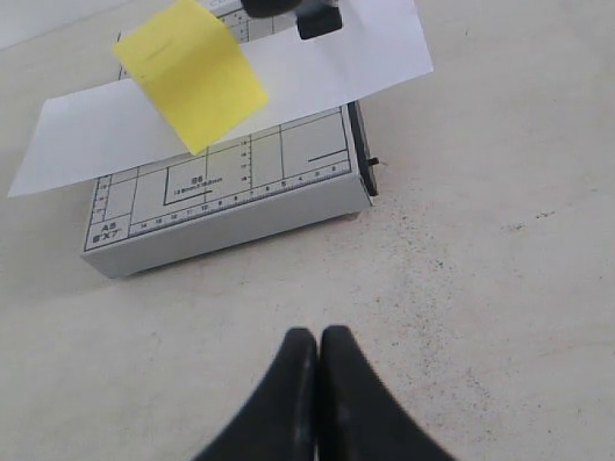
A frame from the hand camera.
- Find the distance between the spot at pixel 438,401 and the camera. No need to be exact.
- 11 in
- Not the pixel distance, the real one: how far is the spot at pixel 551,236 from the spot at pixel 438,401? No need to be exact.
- 4 in
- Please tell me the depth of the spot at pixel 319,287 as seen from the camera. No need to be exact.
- 13 in
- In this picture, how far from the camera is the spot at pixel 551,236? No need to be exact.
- 12 in
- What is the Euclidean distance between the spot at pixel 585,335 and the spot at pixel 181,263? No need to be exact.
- 9 in
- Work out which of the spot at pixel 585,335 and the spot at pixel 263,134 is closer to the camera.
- the spot at pixel 585,335
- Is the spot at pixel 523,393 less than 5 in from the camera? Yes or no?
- no
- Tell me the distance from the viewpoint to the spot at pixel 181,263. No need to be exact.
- 15 in
